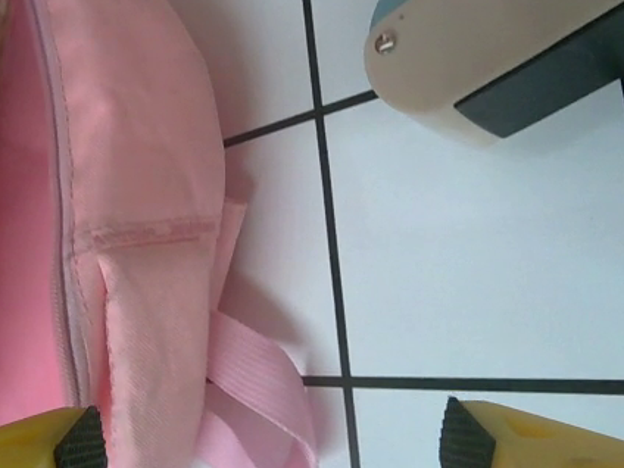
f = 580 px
The distance between the lens and the surface at (261, 117) is twenty-four centimetres.
Measured from the camera, the surface at (118, 71) is nineteen centimetres away.
From where the picture was taken, the surface at (505, 0) is about fourteen centimetres away.
The surface at (106, 239) appears at a camera distance of seventeen centimetres.
The distance from the camera to the surface at (356, 255) comes out to twenty-one centimetres.
The distance from the camera to the surface at (462, 31) comes out to fifteen centimetres.
The z-distance from the camera to the surface at (499, 256) is eighteen centimetres.
